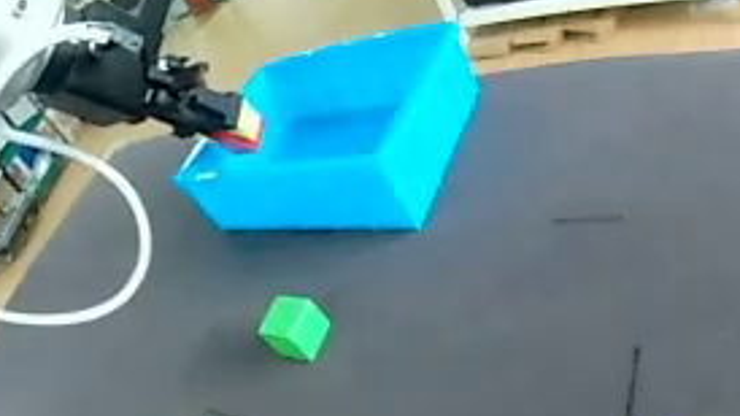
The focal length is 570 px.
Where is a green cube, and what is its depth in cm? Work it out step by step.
Pixel: (295, 325)
Edges: (264, 312), (325, 342)
Size in pixels = √((325 − 264)² + (342 − 312)²) = 68 px
Real size ≈ 4.5 cm
Depth = focal length × real size ÷ size in pixels = 570 × 4.5 ÷ 68 = 37.7 cm
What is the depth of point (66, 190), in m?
3.056
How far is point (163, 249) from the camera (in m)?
0.531
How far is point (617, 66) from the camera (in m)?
0.448
